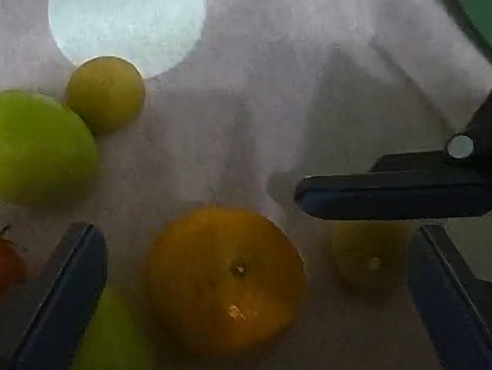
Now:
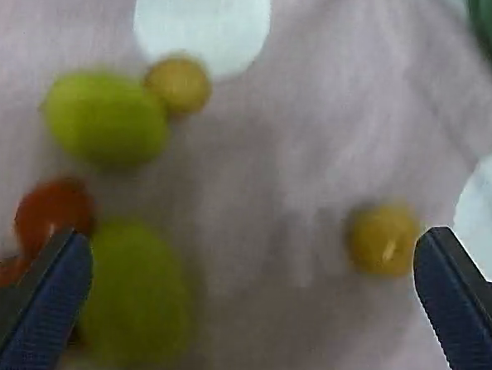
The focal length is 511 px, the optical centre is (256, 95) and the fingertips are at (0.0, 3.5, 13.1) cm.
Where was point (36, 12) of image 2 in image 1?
out of view
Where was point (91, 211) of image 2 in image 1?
[22, 260]
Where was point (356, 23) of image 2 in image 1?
out of view
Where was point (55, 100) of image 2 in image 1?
out of view
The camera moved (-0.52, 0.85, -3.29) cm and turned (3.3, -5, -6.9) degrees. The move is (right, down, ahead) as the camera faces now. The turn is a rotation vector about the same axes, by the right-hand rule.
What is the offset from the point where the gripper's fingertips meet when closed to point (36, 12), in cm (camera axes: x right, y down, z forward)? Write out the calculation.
Match in image 1: out of view, so can't triangulate
Estimated depth ~ 20.4 cm
Right of the camera ~ -9.5 cm
Down from the camera ~ -3.6 cm
Offset = (right, down, depth) - fingertips = (-9.5, -3.6, 20.4) - (0.0, 3.5, 13.1) = (-9.5, -7.1, 7.3) cm
Would the fingertips close on that exact spot? no
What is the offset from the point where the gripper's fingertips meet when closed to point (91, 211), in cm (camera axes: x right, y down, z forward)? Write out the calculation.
Match in image 1: (22, 260)
Lens distortion: too large to triangulate
Estimated depth ~ 15.9 cm
Right of the camera ~ -5.4 cm
Down from the camera ~ 3.8 cm
Offset = (right, down, depth) - fingertips = (-5.4, 3.8, 15.9) - (0.0, 3.5, 13.1) = (-5.4, 0.3, 2.8) cm
Would the fingertips close on that exact spot? no
